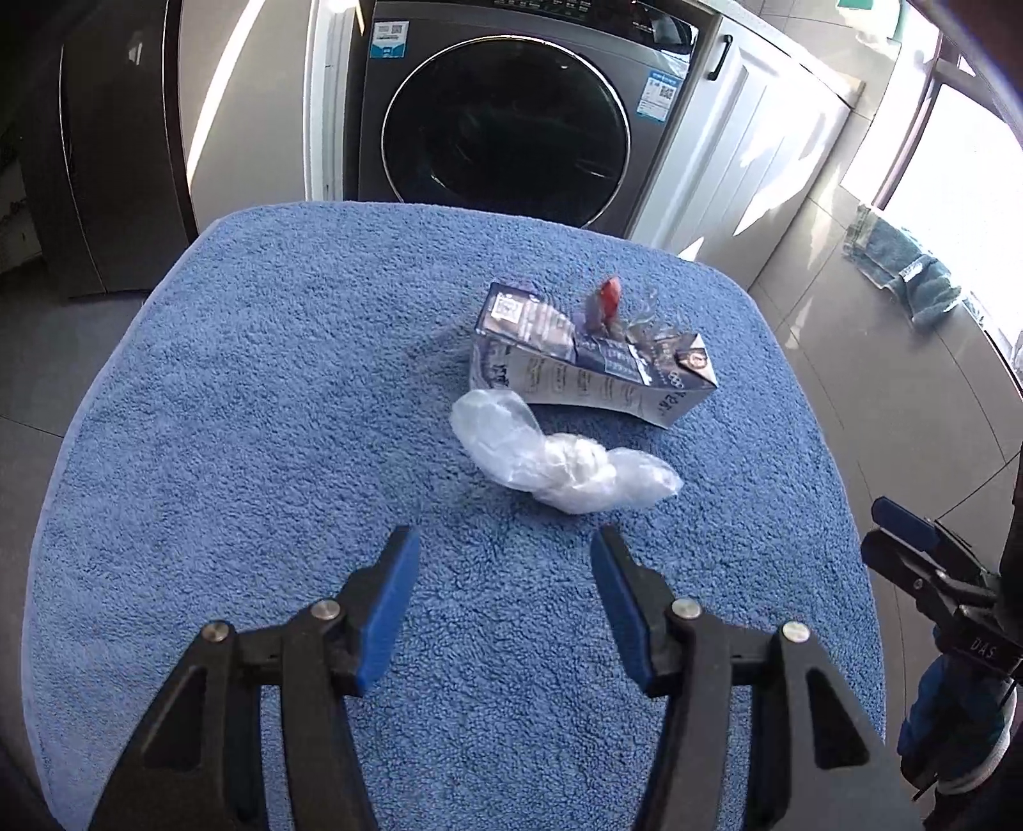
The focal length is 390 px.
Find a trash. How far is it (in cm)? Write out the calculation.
Position in the image: (566, 472)
Opposite edges: (541, 501), (572, 434)
Apparent size = sqrt((572 - 541)**2 + (501 - 434)**2) = 74 px
Real size ~ 3.2 cm
Depth = focal length * real size / apparent size = 390 * 3.2 / 74 = 16.9 cm
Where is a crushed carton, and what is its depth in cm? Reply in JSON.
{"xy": [527, 347], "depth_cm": 17.6}
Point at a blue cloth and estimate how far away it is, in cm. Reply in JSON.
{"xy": [247, 451], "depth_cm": 16.6}
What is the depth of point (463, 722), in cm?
12.2
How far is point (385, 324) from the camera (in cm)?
23.0
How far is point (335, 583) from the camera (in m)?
0.143
